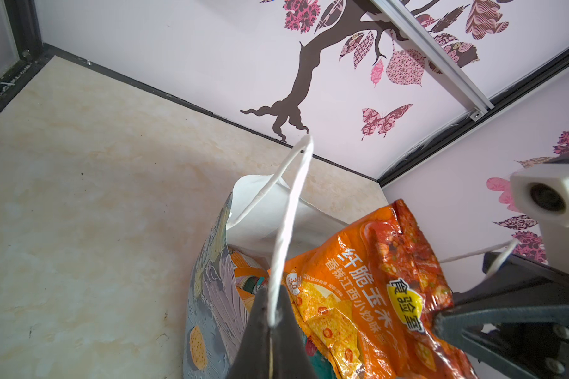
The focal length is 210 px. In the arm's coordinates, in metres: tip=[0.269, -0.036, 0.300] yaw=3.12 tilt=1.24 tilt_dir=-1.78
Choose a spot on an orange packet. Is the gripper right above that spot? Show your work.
Orange packet: at (367, 287)
Where the gripper would land: (162, 357)
Error right in the picture ≈ 0.102 m
Error up in the picture ≈ 0.026 m
Picture right, in the arm's axes = (cos(yaw), sin(yaw)) = (cos(3.12), sin(3.12)) = (-1.000, 0.022)
Picture up, in the arm's axes = (-sin(yaw), cos(yaw)) = (-0.022, -1.000)
Move = error right * picture right + error up * picture up = 0.102 * (-1.000, 0.022) + 0.026 * (-0.022, -1.000) = (-0.103, -0.024) m
New position = tip + move = (0.269, -0.036) + (-0.103, -0.024) = (0.166, -0.060) m
Distance to move = sqrt((-0.103)^2 + (-0.024)^2) = 0.106 m
Lined up (within 0.02 m)? 0.106 >= 0.02, so no
